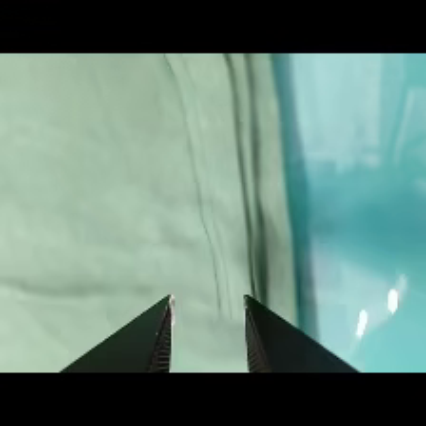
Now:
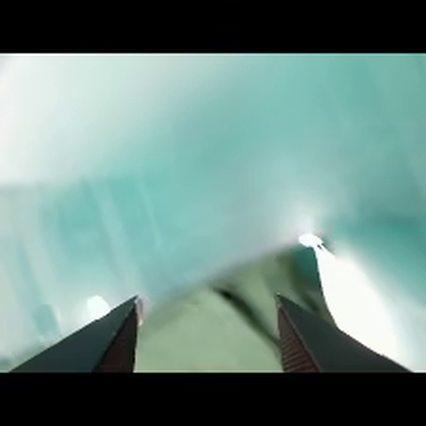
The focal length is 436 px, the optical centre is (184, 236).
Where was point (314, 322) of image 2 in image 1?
on the gripper
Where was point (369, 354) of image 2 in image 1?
on the gripper
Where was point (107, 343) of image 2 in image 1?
on the gripper
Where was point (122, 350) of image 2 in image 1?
on the gripper
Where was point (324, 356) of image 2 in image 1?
on the gripper
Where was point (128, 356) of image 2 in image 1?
on the gripper
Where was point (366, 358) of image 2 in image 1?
on the gripper
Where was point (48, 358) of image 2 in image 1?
on the gripper
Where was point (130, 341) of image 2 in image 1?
on the gripper
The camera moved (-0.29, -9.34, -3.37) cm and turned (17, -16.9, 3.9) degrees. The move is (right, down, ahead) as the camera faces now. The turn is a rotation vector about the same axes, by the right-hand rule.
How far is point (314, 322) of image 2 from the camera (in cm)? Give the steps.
Same point in image 1: it moves with the camera, so can't triangulate
Depth by eye ≈ 16.1 cm
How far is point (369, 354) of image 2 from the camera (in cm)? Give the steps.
Same point in image 1: it moves with the camera, so can't triangulate
Depth by eye ≈ 13.5 cm
